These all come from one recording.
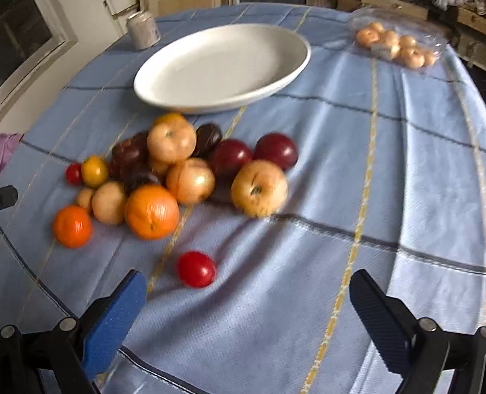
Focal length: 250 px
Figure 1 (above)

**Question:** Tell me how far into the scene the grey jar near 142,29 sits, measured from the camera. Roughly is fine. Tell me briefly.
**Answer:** Close to 415 millimeters.

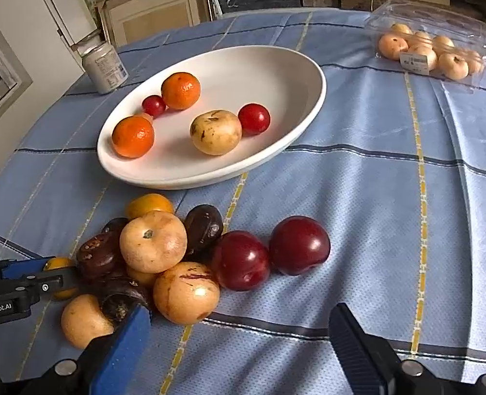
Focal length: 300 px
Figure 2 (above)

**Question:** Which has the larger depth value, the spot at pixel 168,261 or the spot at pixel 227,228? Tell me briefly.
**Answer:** The spot at pixel 227,228, by depth.

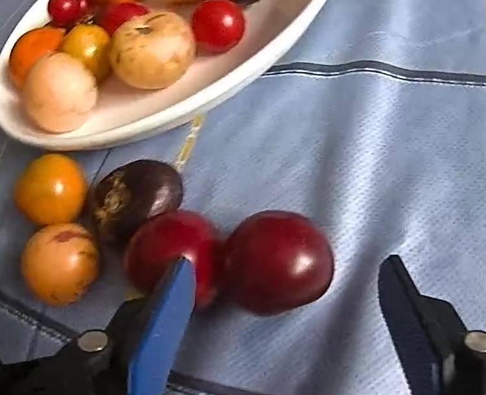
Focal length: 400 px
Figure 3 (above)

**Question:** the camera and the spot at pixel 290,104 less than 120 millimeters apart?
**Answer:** no

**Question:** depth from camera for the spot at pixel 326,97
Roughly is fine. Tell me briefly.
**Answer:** Around 193 millimeters.

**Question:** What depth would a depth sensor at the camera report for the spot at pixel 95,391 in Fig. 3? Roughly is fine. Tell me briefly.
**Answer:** Roughly 66 millimeters from the viewpoint.

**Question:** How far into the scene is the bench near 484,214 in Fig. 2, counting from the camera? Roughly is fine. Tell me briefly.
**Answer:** The depth is 183 millimeters.

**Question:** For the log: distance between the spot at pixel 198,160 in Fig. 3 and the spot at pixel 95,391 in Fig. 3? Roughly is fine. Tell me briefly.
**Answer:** I get 143 millimeters.

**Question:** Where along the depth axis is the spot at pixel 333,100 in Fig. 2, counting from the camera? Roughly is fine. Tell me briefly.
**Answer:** I'd estimate 305 millimeters.

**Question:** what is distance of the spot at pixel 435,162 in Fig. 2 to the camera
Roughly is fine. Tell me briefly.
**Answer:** 226 millimeters, roughly.

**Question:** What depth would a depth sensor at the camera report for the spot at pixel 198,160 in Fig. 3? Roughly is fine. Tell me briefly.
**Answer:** About 198 millimeters from the camera.

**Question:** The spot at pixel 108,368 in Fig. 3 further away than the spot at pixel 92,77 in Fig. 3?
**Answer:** no

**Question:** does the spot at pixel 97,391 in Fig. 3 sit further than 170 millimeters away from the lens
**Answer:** no

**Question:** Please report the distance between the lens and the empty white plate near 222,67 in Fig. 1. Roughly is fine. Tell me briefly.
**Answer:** About 339 millimeters from the camera.

